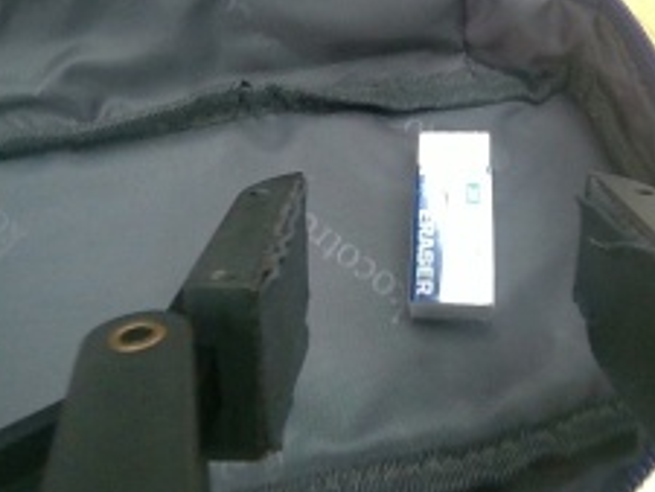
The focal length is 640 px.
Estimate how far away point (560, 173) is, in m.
0.158
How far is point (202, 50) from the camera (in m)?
0.166
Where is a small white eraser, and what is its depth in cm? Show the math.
Location: (452, 234)
Edge pixels: (414, 224), (490, 224)
Apparent size = 490 - 414 = 76 px
Real size ≈ 1.7 cm
Distance from the camera = focal length · real size / apparent size = 640 · 1.7 / 76 = 14.3 cm
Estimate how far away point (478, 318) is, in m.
0.138
